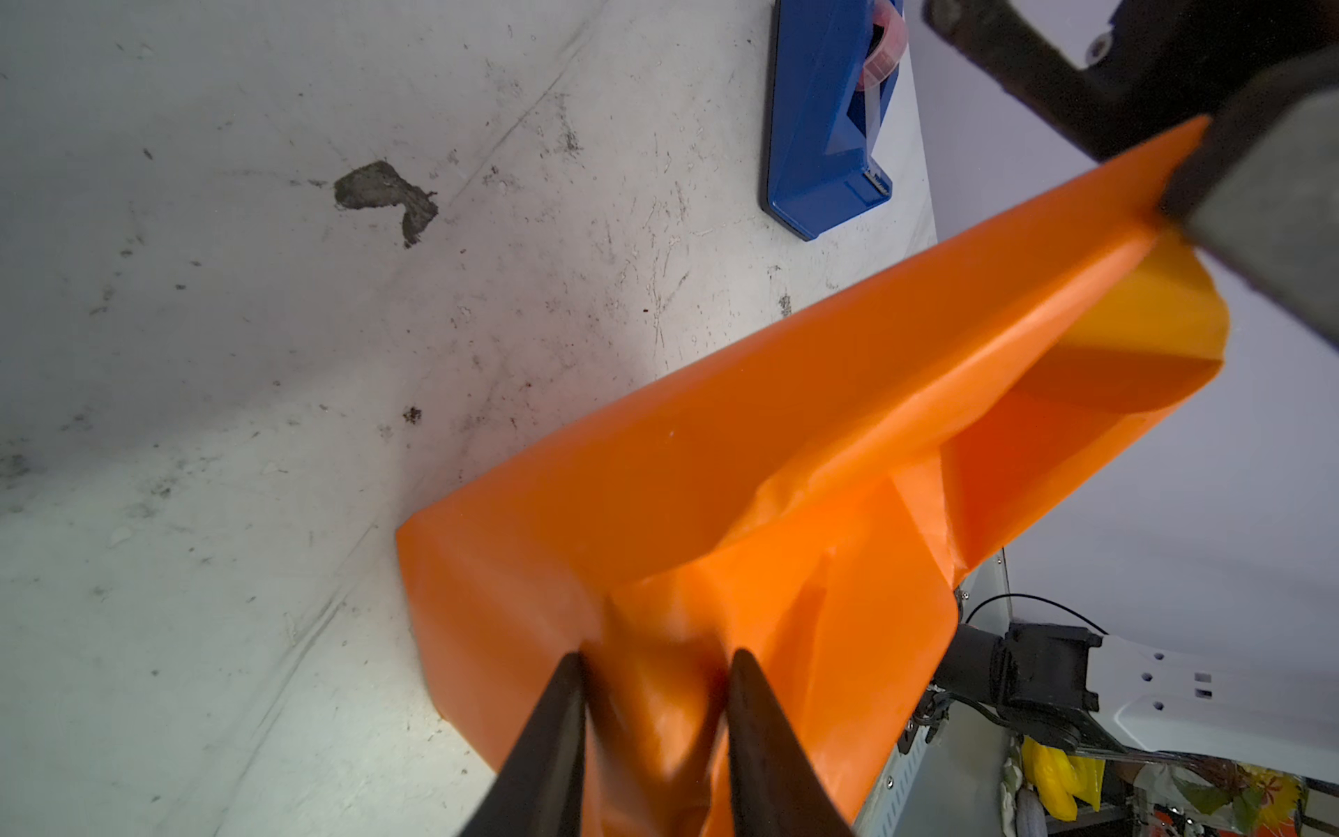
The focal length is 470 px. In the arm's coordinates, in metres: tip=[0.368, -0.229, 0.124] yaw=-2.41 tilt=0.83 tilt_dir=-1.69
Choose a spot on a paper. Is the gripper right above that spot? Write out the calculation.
Paper: at (797, 448)
Where the gripper would land: (654, 686)
Offset right in the image ≈ 0.007 m
Offset up in the image ≈ 0.045 m
Image right, in the arm's axes = (cos(yaw), sin(yaw)) = (cos(-2.41), sin(-2.41)) = (-0.744, -0.668)
Image up, in the arm's axes = (-sin(yaw), cos(yaw)) = (0.668, -0.744)
Move = offset right × image right + offset up × image up = 0.007 × (-0.744, -0.668) + 0.045 × (0.668, -0.744) = (0.025, -0.038) m
Goal = tip + move = (0.368, -0.229) + (0.025, -0.038) = (0.393, -0.267) m
Distance to move = √(0.025² + (-0.038)²) = 0.045 m
Lined up (within 0.02 m)? 0.045 ≥ 0.02, so no
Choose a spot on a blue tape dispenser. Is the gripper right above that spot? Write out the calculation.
Blue tape dispenser: at (825, 123)
Where the gripper would land: (654, 686)
Offset right in the image ≈ 0.200 m
Offset up in the image ≈ 0.226 m
Image right, in the arm's axes = (cos(yaw), sin(yaw)) = (cos(-2.41), sin(-2.41)) = (-0.744, -0.668)
Image up, in the arm's axes = (-sin(yaw), cos(yaw)) = (0.668, -0.744)
Move = offset right × image right + offset up × image up = 0.200 × (-0.744, -0.668) + 0.226 × (0.668, -0.744) = (0.002, -0.302) m
Goal = tip + move = (0.368, -0.229) + (0.002, -0.302) = (0.370, -0.531) m
Distance to move = √(0.002² + (-0.302)²) = 0.302 m
Lined up (within 0.02 m)? 0.302 ≥ 0.02, so no
